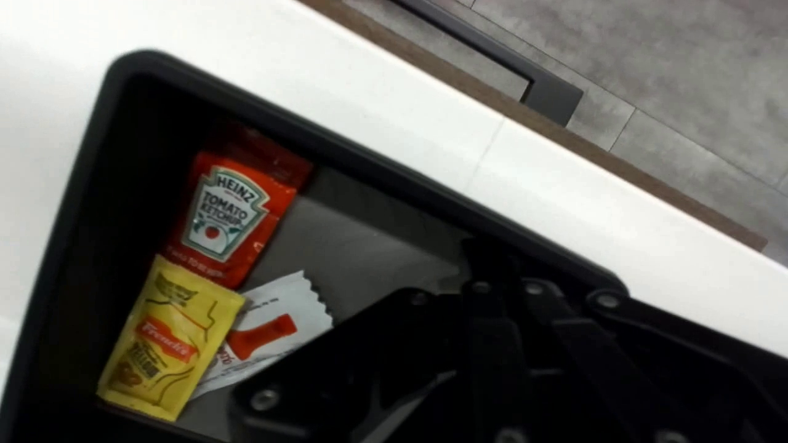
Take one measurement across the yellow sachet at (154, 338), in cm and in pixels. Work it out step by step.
Actual span ≈ 3.6 cm
Edge pixels: (125, 324), (208, 364)
Apparent span = √((208 − 125)² + (364 − 324)²) = 92 px
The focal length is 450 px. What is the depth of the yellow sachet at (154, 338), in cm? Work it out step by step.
Depth = focal length × actual span ÷ apparent span = 450 × 3.6 ÷ 92 = 17.6 cm
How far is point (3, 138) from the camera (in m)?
0.166
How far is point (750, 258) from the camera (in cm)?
21.0
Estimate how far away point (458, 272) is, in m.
0.197
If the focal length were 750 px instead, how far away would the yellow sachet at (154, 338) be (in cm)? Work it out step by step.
Depth = focal length × actual span ÷ apparent span = 750 × 3.6 ÷ 92 = 29.3 cm
